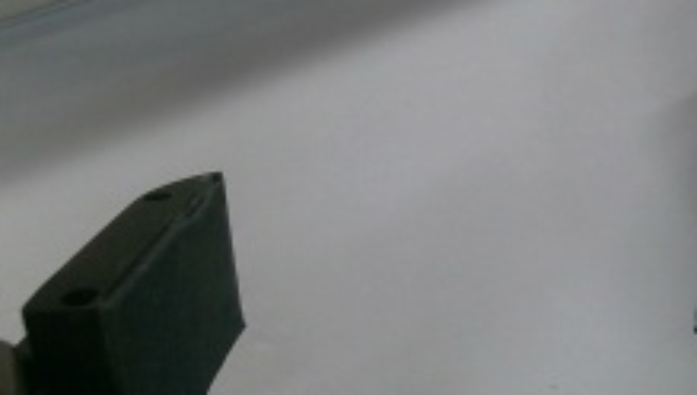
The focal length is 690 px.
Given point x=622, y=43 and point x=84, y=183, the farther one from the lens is point x=622, y=43.
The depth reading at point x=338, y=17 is 214 mm.
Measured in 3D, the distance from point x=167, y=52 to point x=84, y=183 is 45 mm.
